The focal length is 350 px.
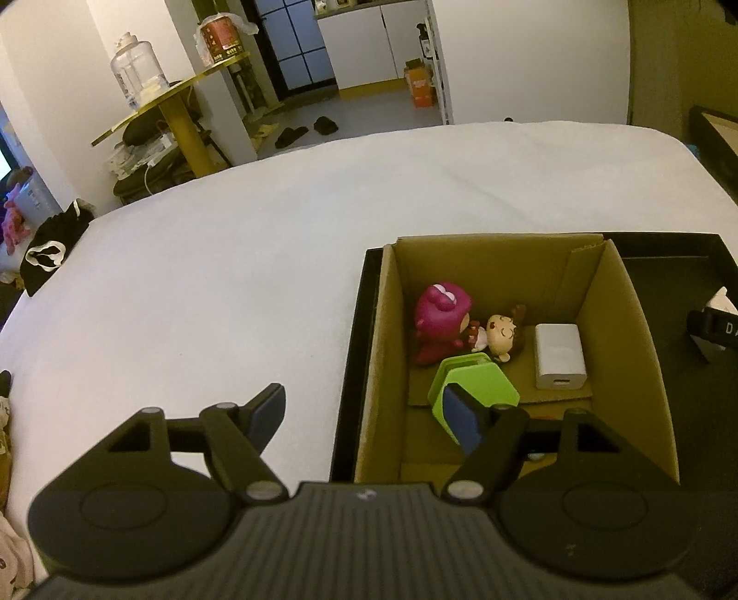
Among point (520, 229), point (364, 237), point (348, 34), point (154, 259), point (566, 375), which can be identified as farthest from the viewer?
point (348, 34)

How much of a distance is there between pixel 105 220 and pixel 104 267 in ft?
1.091

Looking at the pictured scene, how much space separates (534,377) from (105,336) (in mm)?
521

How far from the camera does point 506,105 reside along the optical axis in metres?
1.174

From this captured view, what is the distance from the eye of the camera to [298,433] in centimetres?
24.3

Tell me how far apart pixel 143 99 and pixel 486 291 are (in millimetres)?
794

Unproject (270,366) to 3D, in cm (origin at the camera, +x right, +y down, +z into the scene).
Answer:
(-8.3, 5.0, 29.0)

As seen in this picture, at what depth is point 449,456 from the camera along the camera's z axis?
19.7 centimetres

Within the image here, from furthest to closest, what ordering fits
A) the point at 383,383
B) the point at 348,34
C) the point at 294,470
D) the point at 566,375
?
the point at 348,34, the point at 294,470, the point at 566,375, the point at 383,383

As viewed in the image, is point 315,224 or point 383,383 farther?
point 315,224

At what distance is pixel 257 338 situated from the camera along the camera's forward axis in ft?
1.035

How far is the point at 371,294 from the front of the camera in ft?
0.981

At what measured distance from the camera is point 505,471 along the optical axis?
2.60 inches

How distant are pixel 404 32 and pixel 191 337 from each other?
7.891 feet

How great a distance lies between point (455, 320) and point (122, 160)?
1.594m

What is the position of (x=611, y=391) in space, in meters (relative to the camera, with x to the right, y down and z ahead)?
(0.147, 0.049, 0.163)

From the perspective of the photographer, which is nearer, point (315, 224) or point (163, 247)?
point (315, 224)

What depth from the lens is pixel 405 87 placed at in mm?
2058

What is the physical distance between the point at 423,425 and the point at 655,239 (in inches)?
10.95

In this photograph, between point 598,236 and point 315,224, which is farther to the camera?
point 315,224

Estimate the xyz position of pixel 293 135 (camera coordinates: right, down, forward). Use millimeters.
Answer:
(-421, -1009, 1795)

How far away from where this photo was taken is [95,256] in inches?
23.46

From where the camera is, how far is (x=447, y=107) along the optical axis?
1.324 meters
